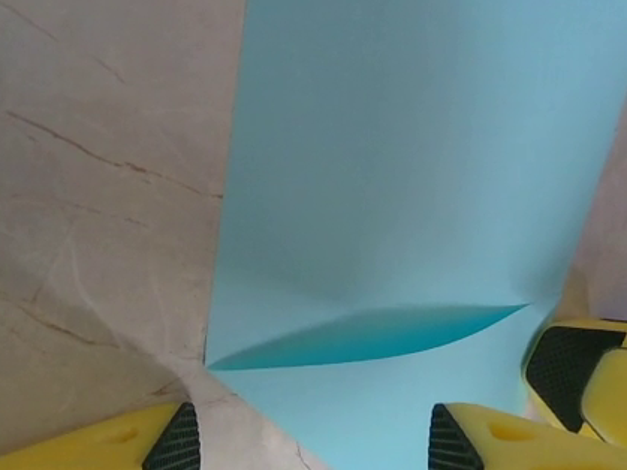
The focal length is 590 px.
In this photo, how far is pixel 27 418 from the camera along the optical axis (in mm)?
77

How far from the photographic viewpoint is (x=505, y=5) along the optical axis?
0.099 metres

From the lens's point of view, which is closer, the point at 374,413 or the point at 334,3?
the point at 334,3

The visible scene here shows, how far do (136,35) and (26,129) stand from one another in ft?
0.053

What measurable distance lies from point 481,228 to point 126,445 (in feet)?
0.258

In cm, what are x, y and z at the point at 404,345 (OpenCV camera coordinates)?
(1.9, 2.2, 12.1)

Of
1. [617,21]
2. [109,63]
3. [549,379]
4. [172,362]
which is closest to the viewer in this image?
[109,63]

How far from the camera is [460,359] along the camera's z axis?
0.447 ft

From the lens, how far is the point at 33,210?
0.218 ft

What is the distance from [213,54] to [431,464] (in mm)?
70

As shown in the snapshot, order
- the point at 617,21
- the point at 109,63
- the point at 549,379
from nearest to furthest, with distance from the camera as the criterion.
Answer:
1. the point at 109,63
2. the point at 617,21
3. the point at 549,379

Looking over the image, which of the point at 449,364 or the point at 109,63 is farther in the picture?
the point at 449,364

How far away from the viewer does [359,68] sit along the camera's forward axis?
86 mm

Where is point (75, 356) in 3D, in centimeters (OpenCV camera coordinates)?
(-3.1, 1.6, 7.8)

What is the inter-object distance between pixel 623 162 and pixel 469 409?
0.093 metres

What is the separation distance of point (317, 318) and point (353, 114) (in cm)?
3.6

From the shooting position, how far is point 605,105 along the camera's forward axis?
0.131m

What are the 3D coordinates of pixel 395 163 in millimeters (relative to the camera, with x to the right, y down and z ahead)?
(14, -12, 98)

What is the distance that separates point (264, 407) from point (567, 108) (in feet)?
0.282

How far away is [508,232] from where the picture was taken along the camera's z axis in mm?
128

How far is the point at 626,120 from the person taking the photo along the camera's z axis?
0.458 ft

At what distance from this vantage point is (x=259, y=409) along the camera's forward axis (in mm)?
103

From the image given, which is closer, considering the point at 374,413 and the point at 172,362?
the point at 172,362
